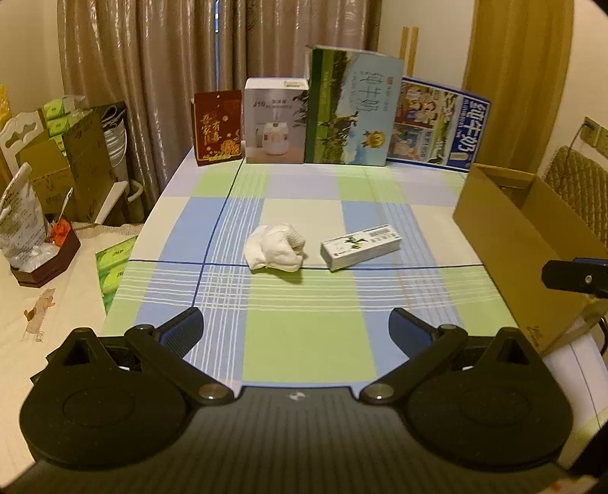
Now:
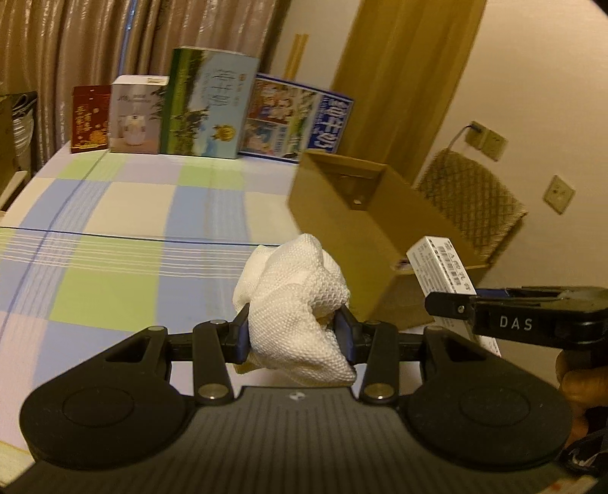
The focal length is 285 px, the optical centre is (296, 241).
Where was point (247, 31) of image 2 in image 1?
[344, 26]
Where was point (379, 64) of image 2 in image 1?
[501, 61]
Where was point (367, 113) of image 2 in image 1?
[495, 112]
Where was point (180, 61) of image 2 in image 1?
[323, 63]
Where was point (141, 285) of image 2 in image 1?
[346, 324]
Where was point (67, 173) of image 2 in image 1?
[203, 190]
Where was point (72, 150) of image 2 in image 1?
[199, 162]
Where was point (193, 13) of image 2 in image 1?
[285, 10]
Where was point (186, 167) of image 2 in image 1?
[340, 178]
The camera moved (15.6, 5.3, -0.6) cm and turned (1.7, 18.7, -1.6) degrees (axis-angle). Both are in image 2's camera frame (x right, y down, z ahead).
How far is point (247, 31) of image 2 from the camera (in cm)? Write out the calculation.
Match in image 1: (344, 26)
Lens distortion: too large to triangulate
Depth by eye ≈ 120.4 cm
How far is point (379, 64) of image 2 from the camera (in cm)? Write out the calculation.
Match in image 1: (501, 61)
Lens distortion: too large to triangulate
Depth by eye ≈ 74.4 cm
